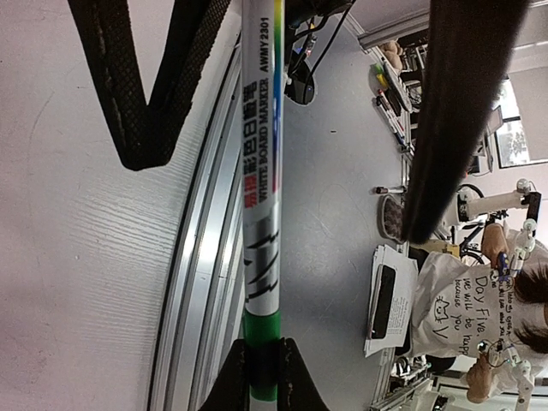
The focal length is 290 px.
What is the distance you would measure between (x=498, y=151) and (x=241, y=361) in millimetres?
5134

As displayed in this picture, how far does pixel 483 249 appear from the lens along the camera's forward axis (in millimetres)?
726

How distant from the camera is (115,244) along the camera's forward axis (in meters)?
0.240

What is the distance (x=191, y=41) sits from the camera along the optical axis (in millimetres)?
73

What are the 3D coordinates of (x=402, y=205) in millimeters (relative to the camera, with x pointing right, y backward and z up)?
(322, -644, -11)

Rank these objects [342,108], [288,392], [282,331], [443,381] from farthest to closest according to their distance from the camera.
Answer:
[443,381]
[342,108]
[282,331]
[288,392]

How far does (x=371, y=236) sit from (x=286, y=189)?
0.819ft

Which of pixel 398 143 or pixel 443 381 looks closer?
pixel 398 143

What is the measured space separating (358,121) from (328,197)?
7.89 inches

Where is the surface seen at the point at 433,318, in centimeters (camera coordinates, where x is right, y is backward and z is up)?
(51.4, -74.7, -36.2)

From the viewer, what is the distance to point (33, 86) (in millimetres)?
191

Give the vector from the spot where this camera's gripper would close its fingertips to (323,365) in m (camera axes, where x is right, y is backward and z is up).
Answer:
(0.090, -0.317, -0.212)

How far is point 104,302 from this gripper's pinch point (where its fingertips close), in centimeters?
20.3

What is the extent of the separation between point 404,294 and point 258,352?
0.633 m

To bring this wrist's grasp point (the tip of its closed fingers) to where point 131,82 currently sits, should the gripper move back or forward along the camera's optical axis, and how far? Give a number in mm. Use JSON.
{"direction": "back", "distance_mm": 34}

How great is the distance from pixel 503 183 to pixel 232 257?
15.751ft

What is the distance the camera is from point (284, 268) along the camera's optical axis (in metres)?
0.371

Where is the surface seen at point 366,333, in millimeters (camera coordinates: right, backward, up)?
(192, -503, -258)

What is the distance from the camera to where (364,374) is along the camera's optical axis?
494 mm

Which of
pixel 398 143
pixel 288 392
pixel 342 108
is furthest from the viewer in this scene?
pixel 398 143

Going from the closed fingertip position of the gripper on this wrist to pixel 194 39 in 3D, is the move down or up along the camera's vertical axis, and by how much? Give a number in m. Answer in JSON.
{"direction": "up", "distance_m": 0.098}

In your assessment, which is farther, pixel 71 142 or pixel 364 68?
pixel 364 68

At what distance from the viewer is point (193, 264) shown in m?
0.285

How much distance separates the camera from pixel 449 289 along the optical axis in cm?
77.5

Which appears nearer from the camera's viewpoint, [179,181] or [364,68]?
[179,181]

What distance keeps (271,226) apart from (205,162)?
0.814 feet

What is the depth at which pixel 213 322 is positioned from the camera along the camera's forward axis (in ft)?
0.949
